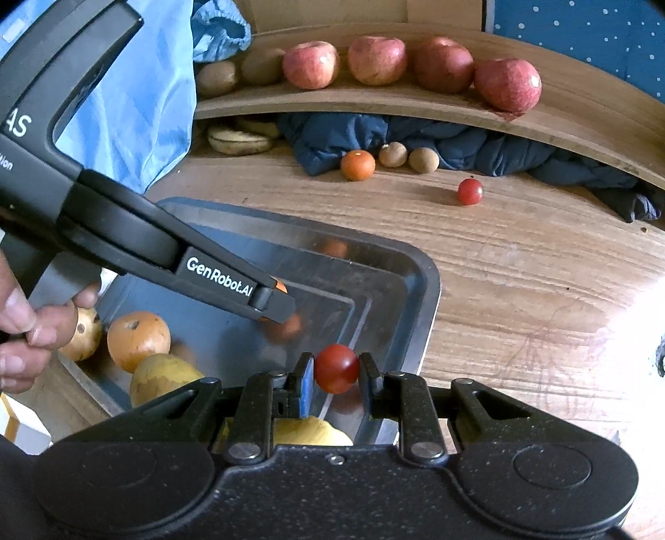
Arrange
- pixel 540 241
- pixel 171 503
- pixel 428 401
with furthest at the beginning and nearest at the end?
pixel 540 241, pixel 428 401, pixel 171 503

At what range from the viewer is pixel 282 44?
0.301 meters

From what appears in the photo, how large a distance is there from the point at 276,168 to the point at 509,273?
10.10 inches

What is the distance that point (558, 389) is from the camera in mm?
158

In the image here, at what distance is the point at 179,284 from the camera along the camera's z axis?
0.285 ft

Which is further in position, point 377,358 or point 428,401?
point 377,358

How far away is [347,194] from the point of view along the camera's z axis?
0.283m

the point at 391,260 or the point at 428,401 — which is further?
the point at 391,260

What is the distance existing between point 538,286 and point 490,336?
0.209 ft

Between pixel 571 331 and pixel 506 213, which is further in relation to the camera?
pixel 506 213

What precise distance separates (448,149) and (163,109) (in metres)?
0.327

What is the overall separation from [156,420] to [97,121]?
0.343 m

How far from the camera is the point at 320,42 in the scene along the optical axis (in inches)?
10.26

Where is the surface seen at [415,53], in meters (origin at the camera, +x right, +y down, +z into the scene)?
(0.082, -0.243, 0.251)

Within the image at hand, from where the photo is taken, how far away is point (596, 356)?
16.3 cm

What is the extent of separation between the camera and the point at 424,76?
255 millimetres

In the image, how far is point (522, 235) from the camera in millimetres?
233

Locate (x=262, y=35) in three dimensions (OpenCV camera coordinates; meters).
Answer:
(-0.098, -0.329, 0.301)

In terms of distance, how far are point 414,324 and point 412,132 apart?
0.201 metres

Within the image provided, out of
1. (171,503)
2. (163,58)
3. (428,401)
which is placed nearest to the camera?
(171,503)

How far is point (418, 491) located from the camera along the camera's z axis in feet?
0.145

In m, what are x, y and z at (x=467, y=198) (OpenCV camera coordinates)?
(0.115, -0.077, 0.250)

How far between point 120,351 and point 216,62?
35.8cm
